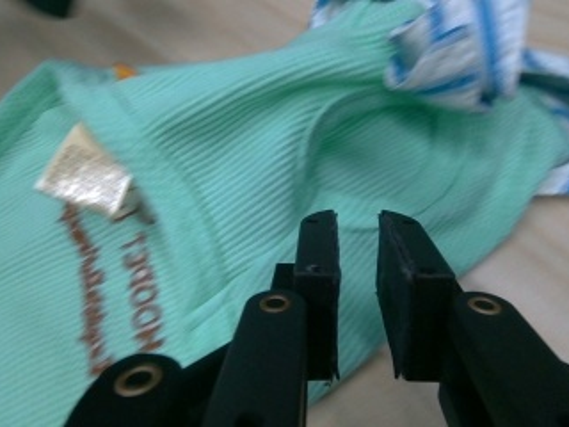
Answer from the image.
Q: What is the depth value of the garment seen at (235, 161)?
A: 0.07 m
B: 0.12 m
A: B: 0.12 m
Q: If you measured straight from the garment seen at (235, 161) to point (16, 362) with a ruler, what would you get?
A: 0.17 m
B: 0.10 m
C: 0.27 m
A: B: 0.10 m
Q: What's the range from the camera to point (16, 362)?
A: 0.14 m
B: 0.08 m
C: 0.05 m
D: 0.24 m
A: A: 0.14 m
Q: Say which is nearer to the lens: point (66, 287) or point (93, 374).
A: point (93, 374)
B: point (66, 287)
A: A: point (93, 374)
